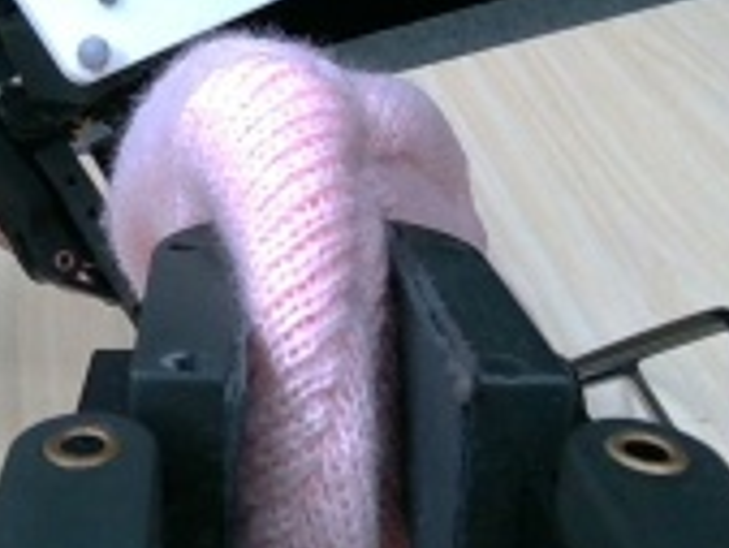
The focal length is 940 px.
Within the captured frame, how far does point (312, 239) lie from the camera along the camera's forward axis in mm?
92

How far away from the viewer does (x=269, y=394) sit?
88mm

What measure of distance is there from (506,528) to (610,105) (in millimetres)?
426

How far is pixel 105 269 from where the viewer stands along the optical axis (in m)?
0.239

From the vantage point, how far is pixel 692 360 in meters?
0.384

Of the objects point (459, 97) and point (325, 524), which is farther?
point (459, 97)

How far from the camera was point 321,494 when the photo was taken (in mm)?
85

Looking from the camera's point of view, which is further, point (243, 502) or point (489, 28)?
point (489, 28)

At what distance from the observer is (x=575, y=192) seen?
44.2cm

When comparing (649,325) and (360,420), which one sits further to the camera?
(649,325)

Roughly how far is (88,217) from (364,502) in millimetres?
169

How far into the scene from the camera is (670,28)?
0.517m

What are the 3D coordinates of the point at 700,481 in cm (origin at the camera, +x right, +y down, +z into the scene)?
(2.3, 1.4, 7.0)

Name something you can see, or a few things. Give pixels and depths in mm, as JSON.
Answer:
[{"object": "thick roll", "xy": [317, 295], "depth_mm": 90}]

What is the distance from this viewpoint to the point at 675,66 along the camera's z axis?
497 millimetres

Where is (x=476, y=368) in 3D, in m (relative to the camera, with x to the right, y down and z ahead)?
(0.009, 0.008, 0.078)

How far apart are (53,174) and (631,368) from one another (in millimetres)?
234
